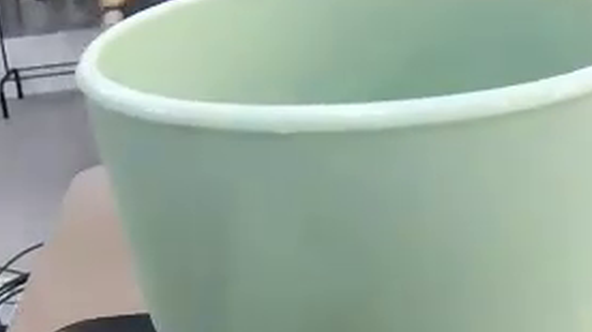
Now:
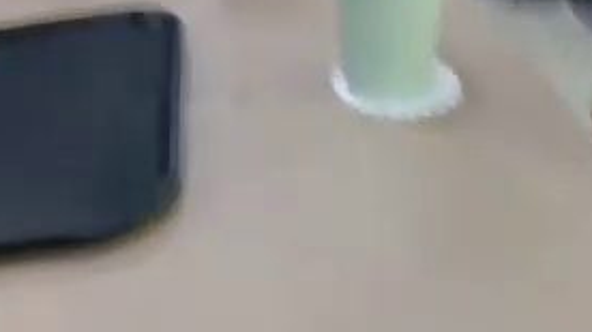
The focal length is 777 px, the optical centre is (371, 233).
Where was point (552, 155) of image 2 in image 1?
out of view
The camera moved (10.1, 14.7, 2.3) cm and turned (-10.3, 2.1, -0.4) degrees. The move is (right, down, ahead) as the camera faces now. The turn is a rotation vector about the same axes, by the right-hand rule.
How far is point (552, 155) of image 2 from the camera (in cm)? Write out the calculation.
Match in image 1: out of view, so can't triangulate
Depth by eye ~ 51.1 cm
